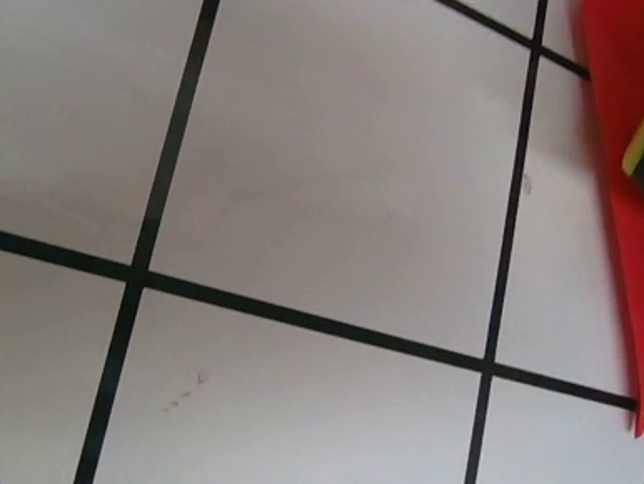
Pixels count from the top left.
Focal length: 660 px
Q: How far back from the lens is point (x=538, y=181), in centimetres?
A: 20.0 cm.
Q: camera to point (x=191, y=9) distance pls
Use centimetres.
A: Roughly 15.8 cm.
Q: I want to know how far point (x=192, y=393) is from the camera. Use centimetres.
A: Point (x=192, y=393) sits about 14.7 cm away.
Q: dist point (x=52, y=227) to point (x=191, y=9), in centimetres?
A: The distance is about 6.2 cm.
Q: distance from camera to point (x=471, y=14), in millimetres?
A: Depth: 196 mm.
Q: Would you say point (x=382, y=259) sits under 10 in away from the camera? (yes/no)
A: yes
